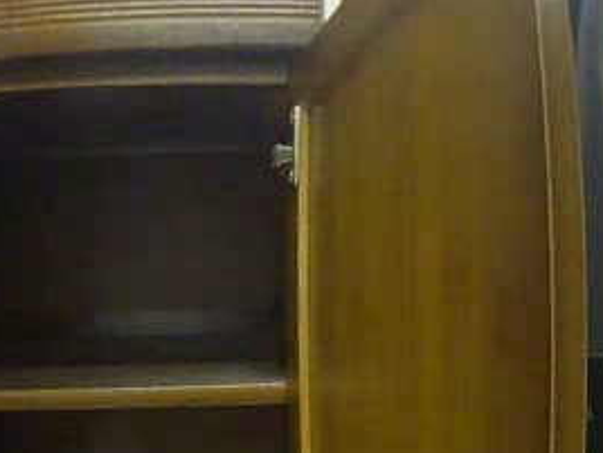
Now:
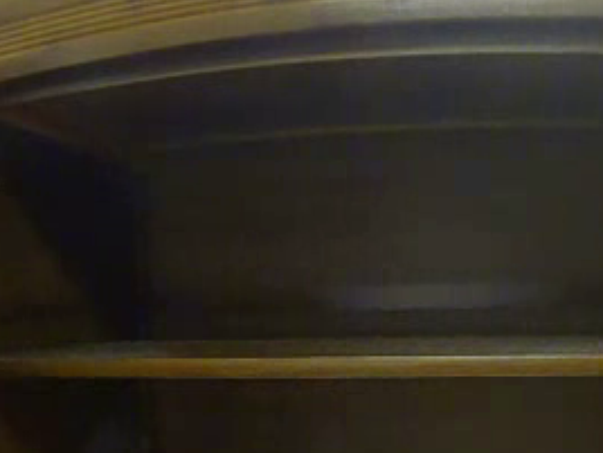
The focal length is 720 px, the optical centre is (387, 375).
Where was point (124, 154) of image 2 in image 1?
out of view
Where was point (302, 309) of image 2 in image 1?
out of view
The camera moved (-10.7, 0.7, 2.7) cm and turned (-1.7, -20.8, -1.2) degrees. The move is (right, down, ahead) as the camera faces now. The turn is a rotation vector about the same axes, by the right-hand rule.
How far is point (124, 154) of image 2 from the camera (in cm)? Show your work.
Match in image 1: out of view, so can't triangulate
Estimated depth ≈ 67.9 cm
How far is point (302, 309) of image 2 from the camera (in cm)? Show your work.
Match in image 1: out of view, so can't triangulate
Estimated depth ≈ 75.3 cm
